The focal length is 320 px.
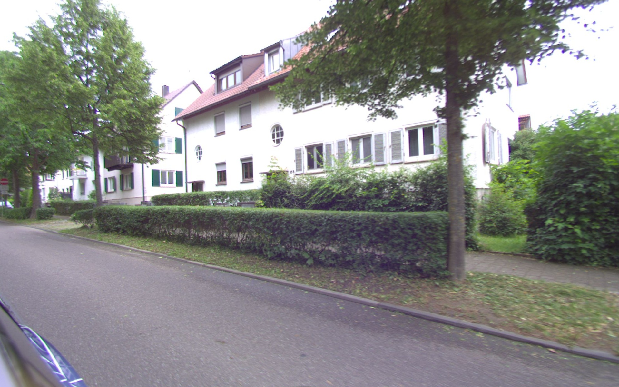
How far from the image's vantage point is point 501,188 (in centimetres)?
969

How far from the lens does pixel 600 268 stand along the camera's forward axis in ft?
18.9

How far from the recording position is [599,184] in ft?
19.8

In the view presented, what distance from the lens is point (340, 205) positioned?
9.45m

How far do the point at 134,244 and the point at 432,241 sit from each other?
9181 mm

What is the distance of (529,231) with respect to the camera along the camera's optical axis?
7.18 metres

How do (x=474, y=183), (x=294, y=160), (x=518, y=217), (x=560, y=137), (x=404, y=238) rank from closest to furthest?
(x=404, y=238) → (x=560, y=137) → (x=474, y=183) → (x=518, y=217) → (x=294, y=160)

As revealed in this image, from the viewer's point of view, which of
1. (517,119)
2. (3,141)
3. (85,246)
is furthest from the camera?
(3,141)

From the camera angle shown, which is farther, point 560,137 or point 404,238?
point 560,137

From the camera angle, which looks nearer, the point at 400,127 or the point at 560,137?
the point at 560,137

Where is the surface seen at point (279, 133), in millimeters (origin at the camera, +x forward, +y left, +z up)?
(15874, 1271, 2855)

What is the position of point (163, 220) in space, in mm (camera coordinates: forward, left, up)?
(9850, 4309, -820)

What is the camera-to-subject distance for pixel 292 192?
35.7 feet

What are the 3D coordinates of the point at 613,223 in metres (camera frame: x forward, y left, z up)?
(5.93, -5.69, -0.57)

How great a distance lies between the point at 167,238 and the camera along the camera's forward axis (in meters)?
10.2

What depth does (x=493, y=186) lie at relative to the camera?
30.8 ft

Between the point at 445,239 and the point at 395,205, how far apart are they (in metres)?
4.03

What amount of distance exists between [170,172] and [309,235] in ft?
78.9

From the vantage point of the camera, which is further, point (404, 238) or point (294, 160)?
point (294, 160)

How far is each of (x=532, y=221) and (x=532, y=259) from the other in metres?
1.00

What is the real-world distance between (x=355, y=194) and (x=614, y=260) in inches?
216

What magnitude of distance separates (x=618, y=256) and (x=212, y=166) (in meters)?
17.9

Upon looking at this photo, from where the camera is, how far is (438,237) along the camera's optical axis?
4.61 m
